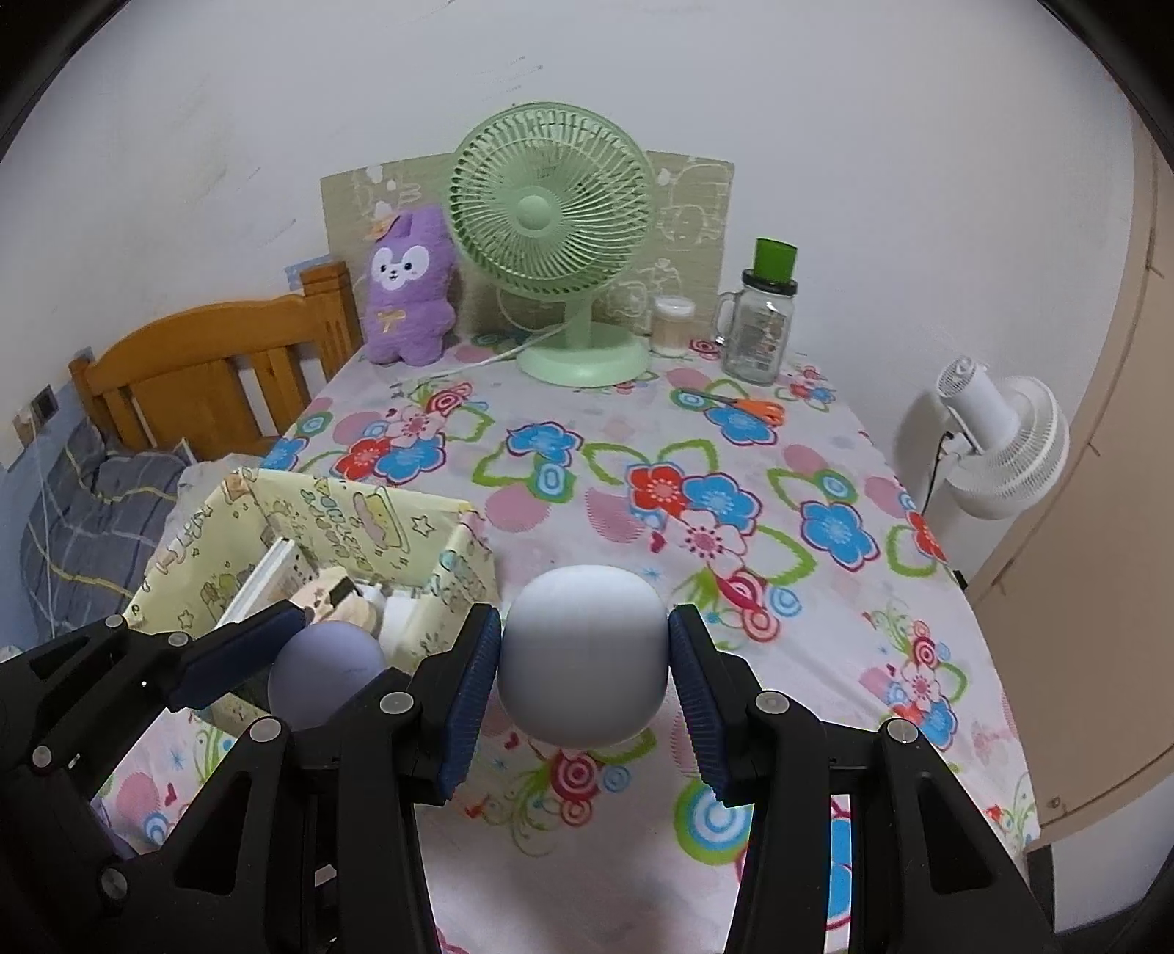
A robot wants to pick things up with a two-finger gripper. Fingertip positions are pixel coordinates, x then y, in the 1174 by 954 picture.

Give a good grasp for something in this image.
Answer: [[704, 612], [739, 581]]

